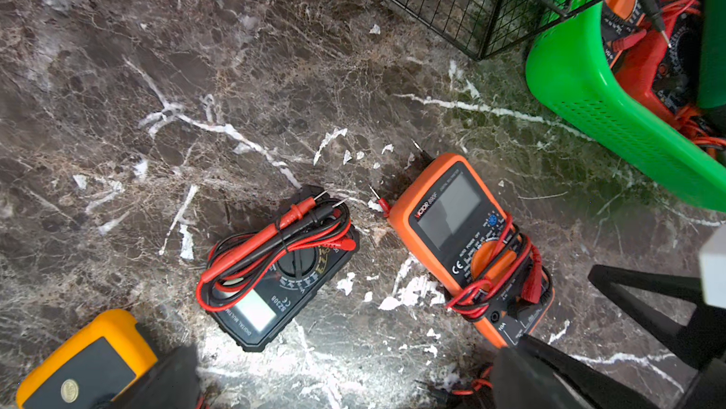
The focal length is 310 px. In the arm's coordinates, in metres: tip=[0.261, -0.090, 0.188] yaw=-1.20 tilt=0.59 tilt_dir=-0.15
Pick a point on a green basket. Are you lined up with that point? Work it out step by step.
Green basket: at (571, 80)
Spot straight below the gripper: (281, 265)
Offset right in the picture ≈ 0.233 m
Offset up in the picture ≈ 0.138 m
Picture right, in the arm's axes = (cos(yaw), sin(yaw)) = (cos(-1.20), sin(-1.20)) = (0.362, -0.932)
Picture up, in the arm's axes = (-sin(yaw), cos(yaw)) = (0.932, 0.362)
Move = offset right * picture right + offset up * picture up = 0.233 * (0.362, -0.932) + 0.138 * (0.932, 0.362) = (0.213, -0.167) m
Target = tip + move = (0.261, -0.090) + (0.213, -0.167) = (0.474, -0.257) m
Length of the move = sqrt(0.213^2 + (-0.167)^2) = 0.271 m
Lined up (within 0.02 m)? 0.271 >= 0.02, so no
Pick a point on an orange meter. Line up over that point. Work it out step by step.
Orange meter: at (453, 225)
Spot straight below the gripper: (281, 265)
Offset right in the picture ≈ 0.136 m
Offset up in the picture ≈ 0.026 m
Picture right, in the arm's axes = (cos(yaw), sin(yaw)) = (cos(-1.20), sin(-1.20)) = (0.362, -0.932)
Picture up, in the arm's axes = (-sin(yaw), cos(yaw)) = (0.932, 0.362)
Move = offset right * picture right + offset up * picture up = 0.136 * (0.362, -0.932) + 0.026 * (0.932, 0.362) = (0.073, -0.117) m
Target = tip + move = (0.261, -0.090) + (0.073, -0.117) = (0.334, -0.207) m
Length of the move = sqrt(0.073^2 + (-0.117)^2) = 0.138 m
Already lined up (within 0.02 m)? 0.138 >= 0.02, so no
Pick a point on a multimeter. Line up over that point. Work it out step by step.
Multimeter: at (100, 361)
Spot straight below the gripper: (281, 265)
Offset right in the picture ≈ -0.114 m
Offset up in the picture ≈ -0.050 m
Picture right, in the arm's axes = (cos(yaw), sin(yaw)) = (cos(-1.20), sin(-1.20)) = (0.362, -0.932)
Picture up, in the arm's axes = (-sin(yaw), cos(yaw)) = (0.932, 0.362)
Move = offset right * picture right + offset up * picture up = -0.114 * (0.362, -0.932) + (-0.050) * (0.932, 0.362) = (-0.088, 0.088) m
Target = tip + move = (0.261, -0.090) + (-0.088, 0.088) = (0.173, -0.002) m
Length of the move = sqrt((-0.088)^2 + 0.088^2) = 0.124 m
Already lined up (within 0.02 m)? 0.124 >= 0.02, so no
